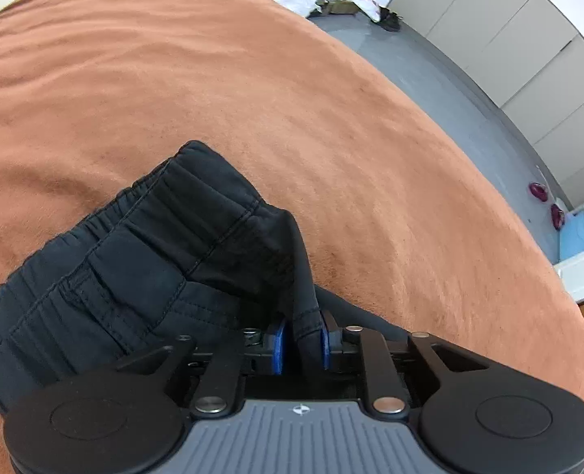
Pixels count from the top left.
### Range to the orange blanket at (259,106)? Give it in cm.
21.8

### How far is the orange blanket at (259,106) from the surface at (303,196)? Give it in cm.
8.3

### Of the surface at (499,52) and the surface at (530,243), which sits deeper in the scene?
surface at (499,52)

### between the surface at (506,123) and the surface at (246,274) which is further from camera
surface at (506,123)

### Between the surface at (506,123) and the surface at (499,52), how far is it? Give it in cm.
58.8

